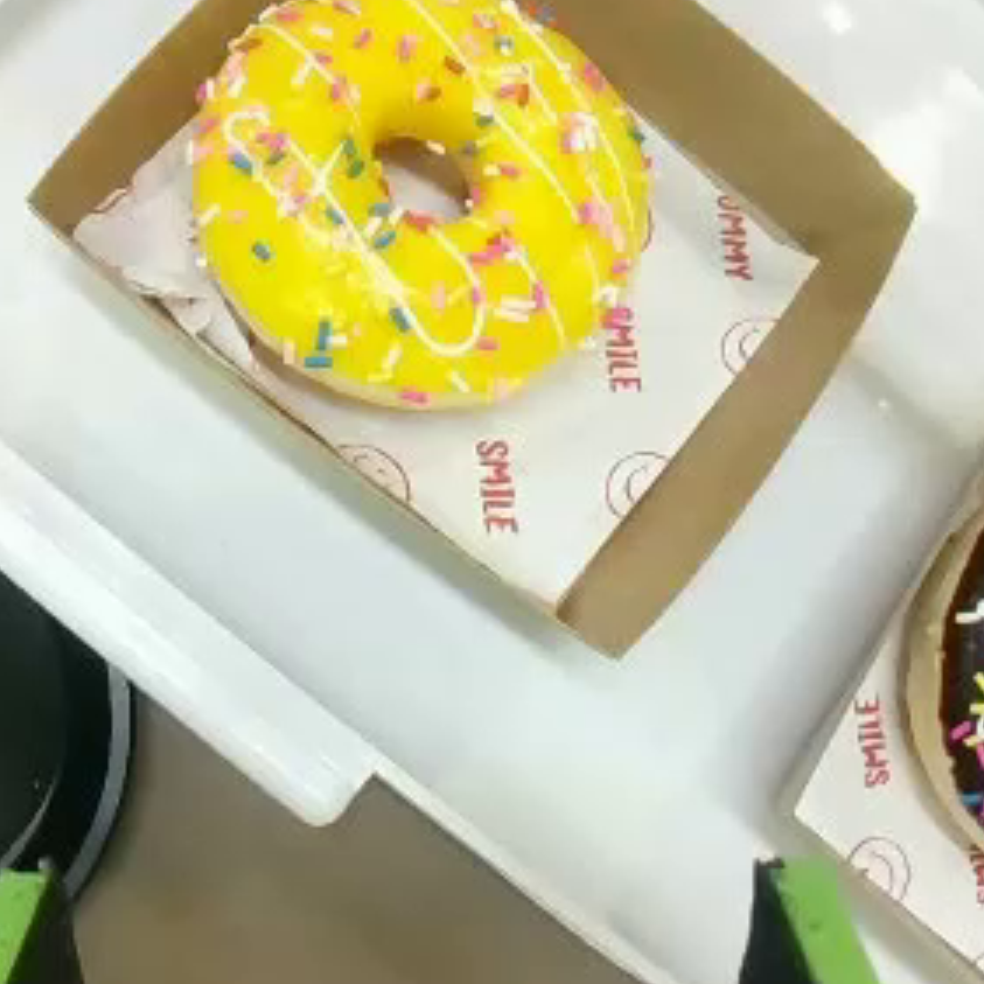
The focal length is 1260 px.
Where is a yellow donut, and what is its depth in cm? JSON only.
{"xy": [397, 302], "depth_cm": 23.2}
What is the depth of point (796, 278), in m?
0.278
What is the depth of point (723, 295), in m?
0.277
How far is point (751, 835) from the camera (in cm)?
26.0
